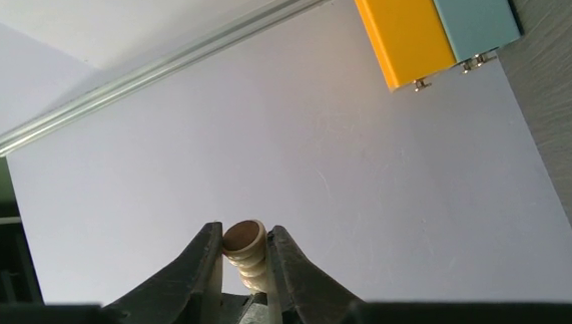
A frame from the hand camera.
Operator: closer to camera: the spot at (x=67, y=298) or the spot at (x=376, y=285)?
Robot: Pretty sure it's the spot at (x=376, y=285).
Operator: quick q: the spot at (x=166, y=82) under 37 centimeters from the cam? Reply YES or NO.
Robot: NO
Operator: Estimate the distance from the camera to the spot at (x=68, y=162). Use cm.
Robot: Its depth is about 84.8 centimeters.
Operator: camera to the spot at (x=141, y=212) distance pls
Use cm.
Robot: Its depth is about 81.3 centimeters.
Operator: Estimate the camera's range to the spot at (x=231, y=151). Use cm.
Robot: I'd estimate 78.0 centimeters.
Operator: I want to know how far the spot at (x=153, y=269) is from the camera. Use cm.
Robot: About 80.4 centimeters.
